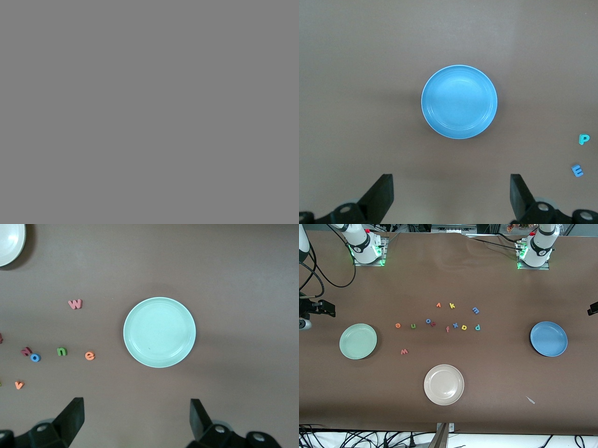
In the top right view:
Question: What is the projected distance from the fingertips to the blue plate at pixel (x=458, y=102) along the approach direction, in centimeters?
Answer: Approx. 38 cm.

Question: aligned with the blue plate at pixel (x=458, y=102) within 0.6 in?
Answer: No.

